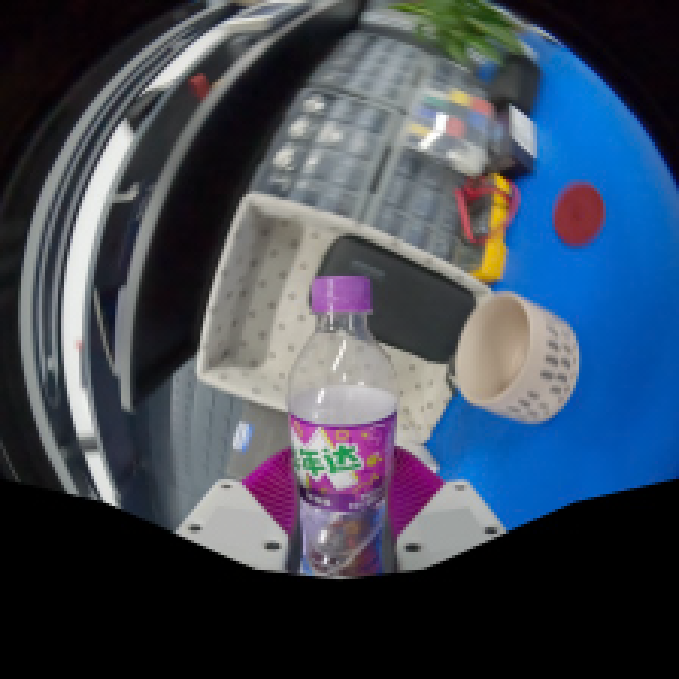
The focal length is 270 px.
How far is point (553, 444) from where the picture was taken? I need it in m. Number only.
0.159
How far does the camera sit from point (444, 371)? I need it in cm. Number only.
36.7
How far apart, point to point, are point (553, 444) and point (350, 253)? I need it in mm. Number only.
292
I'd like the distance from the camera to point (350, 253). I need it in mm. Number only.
292
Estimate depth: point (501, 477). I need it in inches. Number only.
8.1
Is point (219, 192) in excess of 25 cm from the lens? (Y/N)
Y
